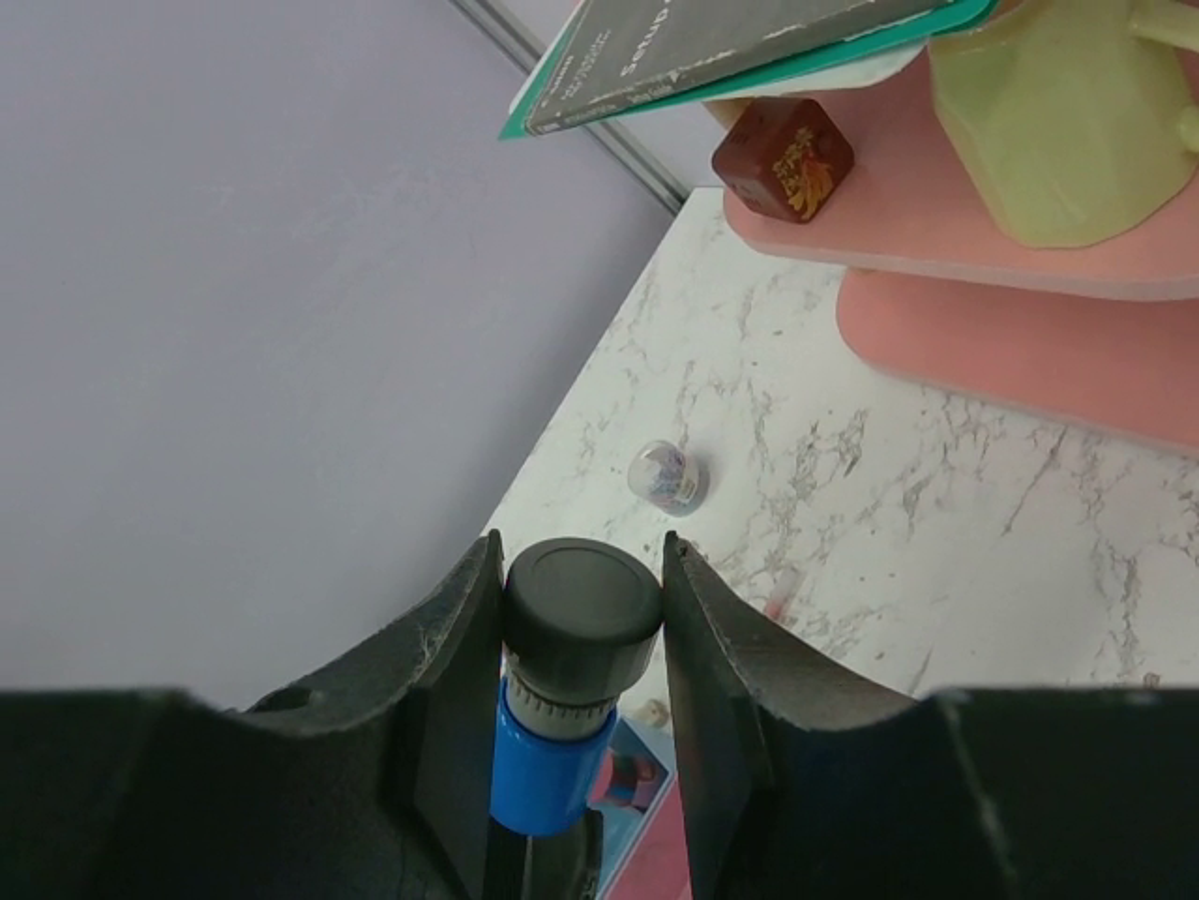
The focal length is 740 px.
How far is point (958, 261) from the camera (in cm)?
37.1
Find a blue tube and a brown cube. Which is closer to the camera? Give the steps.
Blue tube: at (544, 779), depth ≈ 15.7 cm
Brown cube: at (784, 158), depth ≈ 43.5 cm
Compare the depths: 15.7 < 43.5
Closer: blue tube
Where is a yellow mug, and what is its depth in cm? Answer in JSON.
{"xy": [1063, 102], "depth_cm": 27.4}
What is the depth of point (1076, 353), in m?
0.479
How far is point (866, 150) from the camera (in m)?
0.454
